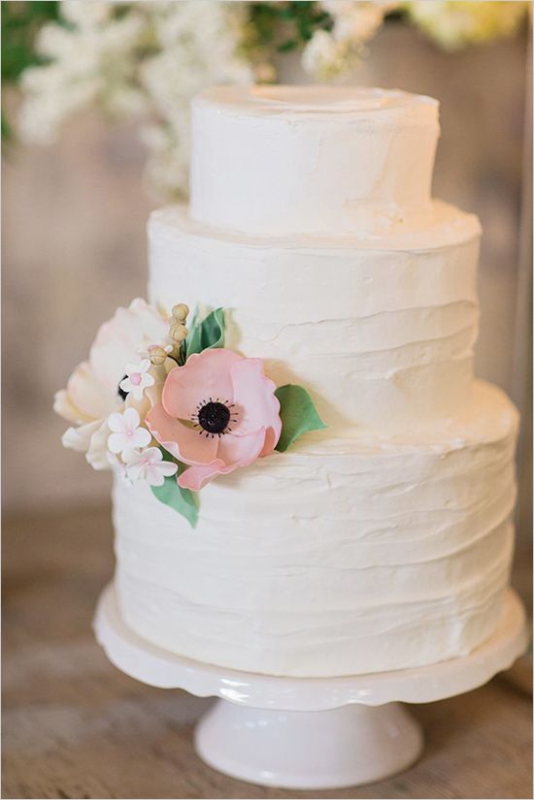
The estimated depth of the wedding cake at pixel (372, 387) from the camera is 1067 mm.
The range from the camera to the sugar flower arrangement is 1048 mm.
Looking through the camera, the white cake stand is about 1058 mm away.
The middle tier of cake at pixel (341, 309) appears at a camera distance of 1050 mm.
Comparing the point at (393, 66) and the point at (179, 571), the smaller distance from the camera belongs to the point at (179, 571).
The depth at the point at (231, 410) is 1053 mm.
The point at (452, 366) is at a depth of 1097 mm.
